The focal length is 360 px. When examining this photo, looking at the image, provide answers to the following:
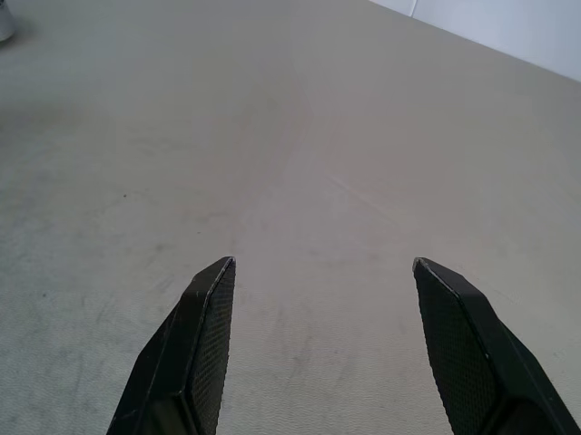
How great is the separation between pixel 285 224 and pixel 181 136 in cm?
11.2

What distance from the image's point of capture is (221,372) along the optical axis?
0.086 metres

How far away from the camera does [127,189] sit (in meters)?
0.221

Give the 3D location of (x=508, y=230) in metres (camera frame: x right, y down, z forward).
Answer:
(0.157, 0.009, 0.249)

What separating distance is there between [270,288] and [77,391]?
0.094m

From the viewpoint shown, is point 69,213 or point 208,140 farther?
point 208,140

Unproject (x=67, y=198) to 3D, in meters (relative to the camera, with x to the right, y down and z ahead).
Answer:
(-0.129, -0.011, 0.209)

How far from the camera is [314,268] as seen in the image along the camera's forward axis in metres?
0.201

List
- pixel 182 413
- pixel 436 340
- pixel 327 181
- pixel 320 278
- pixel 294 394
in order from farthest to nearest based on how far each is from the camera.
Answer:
pixel 327 181 > pixel 320 278 > pixel 294 394 > pixel 436 340 > pixel 182 413

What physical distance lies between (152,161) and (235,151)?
0.059 meters

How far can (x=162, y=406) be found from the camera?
0.061 m

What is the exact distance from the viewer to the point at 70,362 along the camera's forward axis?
0.481 ft

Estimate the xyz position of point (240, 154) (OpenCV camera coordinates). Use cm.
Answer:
(-3.4, -4.6, 26.4)

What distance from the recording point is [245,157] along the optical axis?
0.860 feet

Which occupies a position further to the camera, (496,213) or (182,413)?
(496,213)

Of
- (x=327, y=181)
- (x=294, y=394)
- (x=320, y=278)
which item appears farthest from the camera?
(x=327, y=181)

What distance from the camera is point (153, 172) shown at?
236 mm

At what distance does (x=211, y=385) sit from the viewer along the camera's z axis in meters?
0.078

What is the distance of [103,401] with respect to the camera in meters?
0.138

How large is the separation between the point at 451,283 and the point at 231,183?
175 mm

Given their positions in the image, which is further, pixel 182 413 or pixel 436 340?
pixel 436 340

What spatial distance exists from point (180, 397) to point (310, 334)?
0.380ft

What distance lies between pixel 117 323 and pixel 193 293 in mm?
101
